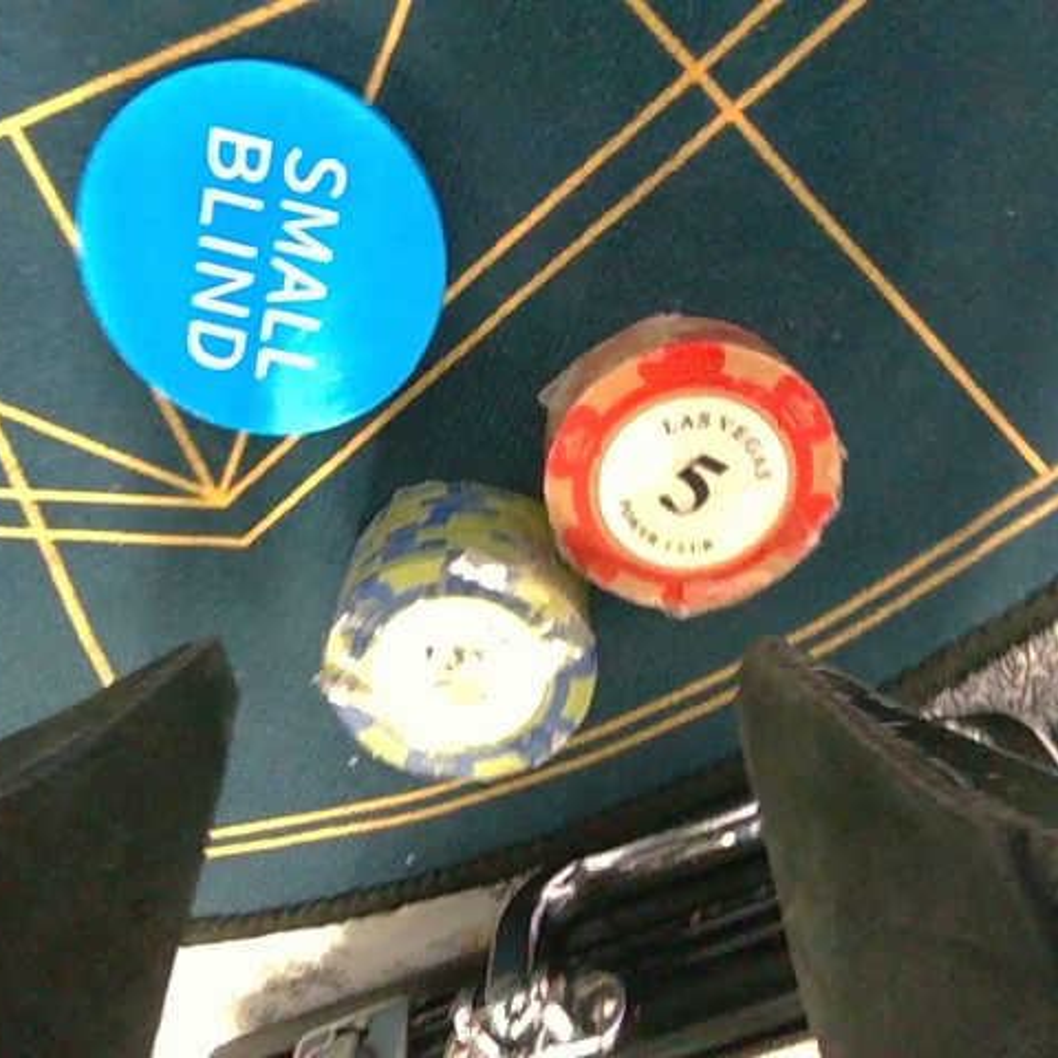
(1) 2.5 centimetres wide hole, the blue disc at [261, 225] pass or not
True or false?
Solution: false
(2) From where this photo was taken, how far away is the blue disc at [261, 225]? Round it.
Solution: The camera is 13 centimetres from the blue disc at [261, 225].
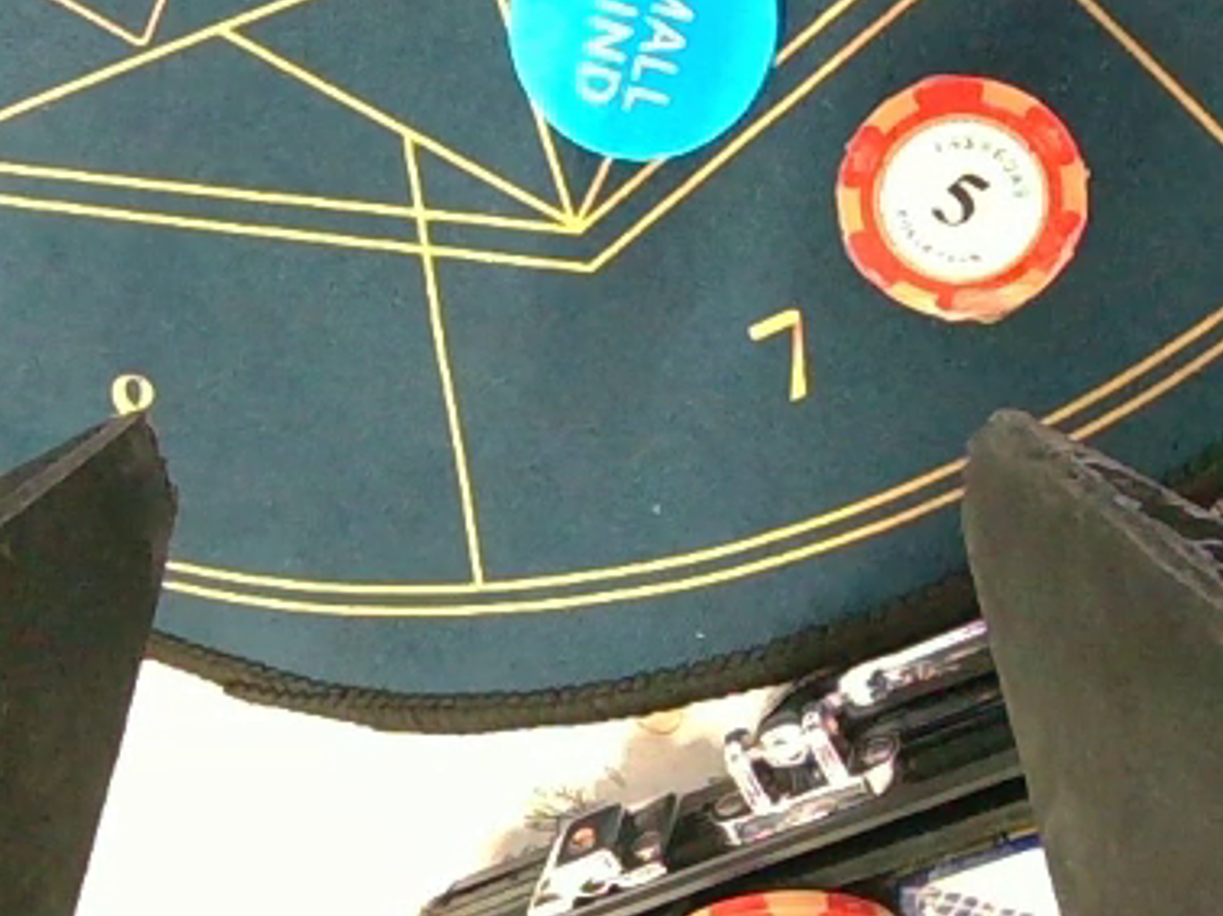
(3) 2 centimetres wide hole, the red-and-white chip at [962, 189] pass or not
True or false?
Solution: false
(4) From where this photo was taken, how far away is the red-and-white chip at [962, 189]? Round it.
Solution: The camera is 23 centimetres from the red-and-white chip at [962, 189].
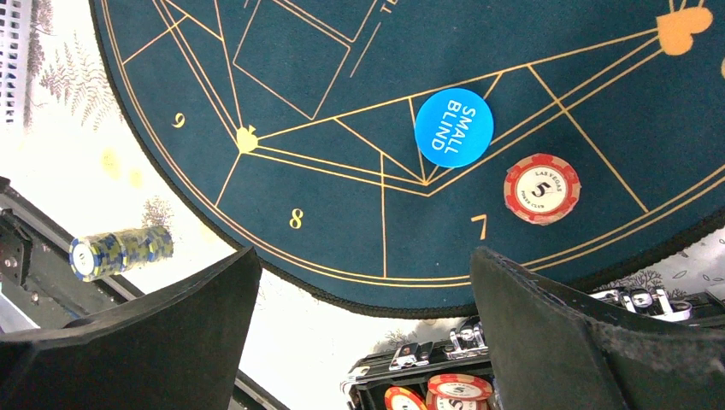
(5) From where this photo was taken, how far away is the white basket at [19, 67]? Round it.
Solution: The camera is 41 centimetres from the white basket at [19, 67].
